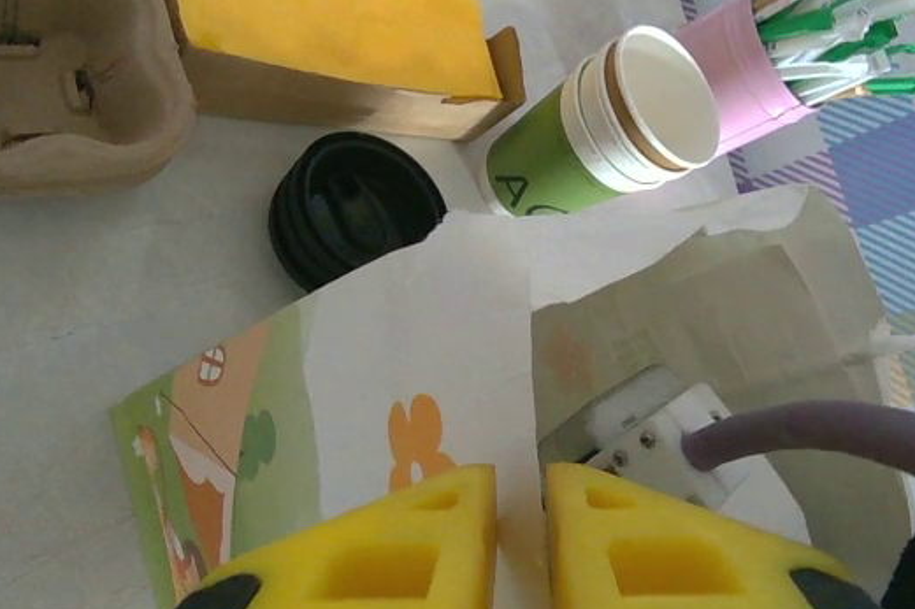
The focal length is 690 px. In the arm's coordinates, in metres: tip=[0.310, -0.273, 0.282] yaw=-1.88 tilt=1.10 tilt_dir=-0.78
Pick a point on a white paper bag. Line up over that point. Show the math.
White paper bag: at (403, 362)
Spot straight below the gripper: (77, 557)
Error right in the picture ≈ 0.002 m
Error up in the picture ≈ 0.028 m
Picture right, in the arm's axes = (cos(yaw), sin(yaw)) = (cos(-1.88), sin(-1.88)) = (-0.304, -0.953)
Picture up, in the arm's axes = (-sin(yaw), cos(yaw)) = (0.953, -0.304)
Move = error right × picture right + error up × picture up = 0.002 × (-0.304, -0.953) + 0.028 × (0.953, -0.304) = (0.026, -0.010) m
New position = tip + move = (0.310, -0.273) + (0.026, -0.010) = (0.336, -0.283) m
Distance to move = √(0.026² + (-0.010)²) = 0.028 m
Lined up already (within 0.02 m)? 0.028 ≥ 0.02, so no
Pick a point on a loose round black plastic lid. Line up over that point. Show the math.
Loose round black plastic lid: at (353, 207)
Spot straight below the gripper: (77, 557)
Error right in the picture ≈ 0.082 m
Error up in the picture ≈ 0.170 m
Picture right, in the arm's axes = (cos(yaw), sin(yaw)) = (cos(-1.88), sin(-1.88)) = (-0.304, -0.953)
Picture up, in the arm's axes = (-sin(yaw), cos(yaw)) = (0.953, -0.304)
Move = error right × picture right + error up × picture up = 0.082 × (-0.304, -0.953) + 0.170 × (0.953, -0.304) = (0.137, -0.130) m
New position = tip + move = (0.310, -0.273) + (0.137, -0.130) = (0.447, -0.403) m
Distance to move = √(0.137² + (-0.130)²) = 0.189 m
Lined up already (within 0.02 m)? 0.189 ≥ 0.02, so no
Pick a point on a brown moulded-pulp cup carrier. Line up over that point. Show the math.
Brown moulded-pulp cup carrier: at (51, 46)
Spot straight below the gripper: (77, 557)
Error right in the picture ≈ -0.066 m
Error up in the picture ≈ 0.200 m
Picture right, in the arm's axes = (cos(yaw), sin(yaw)) = (cos(-1.88), sin(-1.88)) = (-0.304, -0.953)
Picture up, in the arm's axes = (-sin(yaw), cos(yaw)) = (0.953, -0.304)
Move = error right × picture right + error up × picture up = -0.066 × (-0.304, -0.953) + 0.200 × (0.953, -0.304) = (0.211, 0.002) m
New position = tip + move = (0.310, -0.273) + (0.211, 0.002) = (0.521, -0.271) m
Distance to move = √(0.211² + 0.002²) = 0.211 m
Lined up already (within 0.02 m)? 0.211 ≥ 0.02, so no
